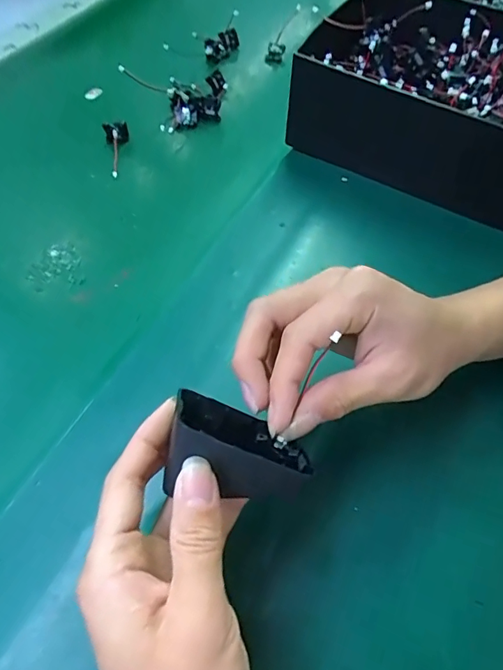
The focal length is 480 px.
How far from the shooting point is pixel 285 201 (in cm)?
43.0

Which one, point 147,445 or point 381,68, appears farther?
point 381,68

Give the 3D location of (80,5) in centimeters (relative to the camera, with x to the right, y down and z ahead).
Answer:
(-25.2, -48.7, 70.2)

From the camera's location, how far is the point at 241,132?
52.1 centimetres

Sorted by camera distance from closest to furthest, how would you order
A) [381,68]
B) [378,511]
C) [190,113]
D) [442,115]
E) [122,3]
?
[378,511], [442,115], [381,68], [190,113], [122,3]

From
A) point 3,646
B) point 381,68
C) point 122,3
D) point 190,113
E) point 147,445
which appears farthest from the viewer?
point 122,3

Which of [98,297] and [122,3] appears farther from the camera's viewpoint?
[122,3]

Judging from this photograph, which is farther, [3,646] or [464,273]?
[464,273]

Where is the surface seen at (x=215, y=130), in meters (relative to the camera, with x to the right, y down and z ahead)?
(-0.039, -0.221, 0.513)

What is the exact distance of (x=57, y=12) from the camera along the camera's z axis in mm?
684

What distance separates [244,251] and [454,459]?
222 millimetres

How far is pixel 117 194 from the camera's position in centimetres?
45.6

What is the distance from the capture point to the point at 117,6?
2.460 feet

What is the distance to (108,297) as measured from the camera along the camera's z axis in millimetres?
378

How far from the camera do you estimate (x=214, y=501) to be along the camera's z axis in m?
0.197

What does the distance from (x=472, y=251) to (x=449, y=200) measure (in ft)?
0.263

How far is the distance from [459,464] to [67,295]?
312 millimetres

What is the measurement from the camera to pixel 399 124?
40.2cm

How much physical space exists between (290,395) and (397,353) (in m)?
0.057

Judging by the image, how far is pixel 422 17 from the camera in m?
0.435

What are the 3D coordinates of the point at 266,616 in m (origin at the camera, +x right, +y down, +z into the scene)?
(0.008, 0.153, 0.259)

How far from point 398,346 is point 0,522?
0.799ft
